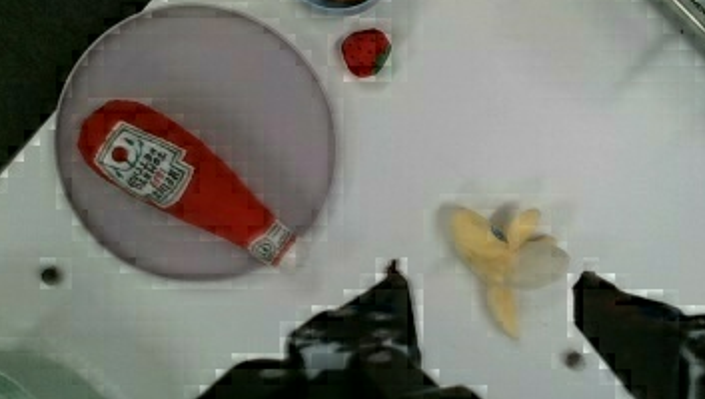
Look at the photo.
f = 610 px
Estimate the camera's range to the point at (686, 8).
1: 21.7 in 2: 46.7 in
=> 1
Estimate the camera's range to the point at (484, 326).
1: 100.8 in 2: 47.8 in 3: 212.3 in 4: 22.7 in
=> 4
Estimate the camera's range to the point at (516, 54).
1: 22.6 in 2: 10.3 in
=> 1
